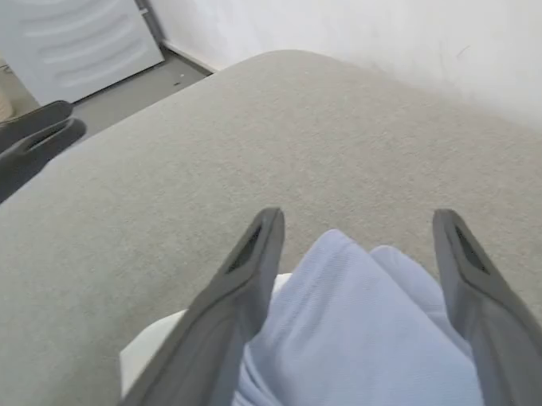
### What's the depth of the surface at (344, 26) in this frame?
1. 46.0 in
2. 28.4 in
2

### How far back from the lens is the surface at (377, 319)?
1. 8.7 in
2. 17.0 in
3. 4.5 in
1

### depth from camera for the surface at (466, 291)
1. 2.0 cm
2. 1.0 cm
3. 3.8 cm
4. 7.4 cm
4

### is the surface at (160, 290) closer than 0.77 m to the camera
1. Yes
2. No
1

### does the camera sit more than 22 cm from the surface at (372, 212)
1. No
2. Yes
2

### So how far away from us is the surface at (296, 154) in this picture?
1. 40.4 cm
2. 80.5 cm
1

